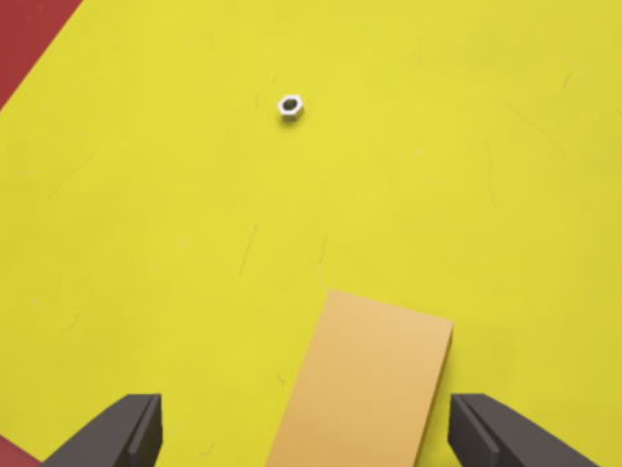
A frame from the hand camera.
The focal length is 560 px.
Check whether the distance from the camera to the block at (x=351, y=433) is below 10 centimetres. no
Checking: how far is the nut at (x=288, y=103) from my camera right now? Round it. Say it as you would aloud. twenty-four centimetres
Which of these two is further from the camera: the spot at (x=334, y=65), the spot at (x=501, y=179)? the spot at (x=334, y=65)
Is the camera closer to the spot at (x=112, y=84) than to the spot at (x=352, y=176)? no
Report the depth value at the spot at (x=187, y=73). Round it. Say it as you would aloud. twenty-seven centimetres
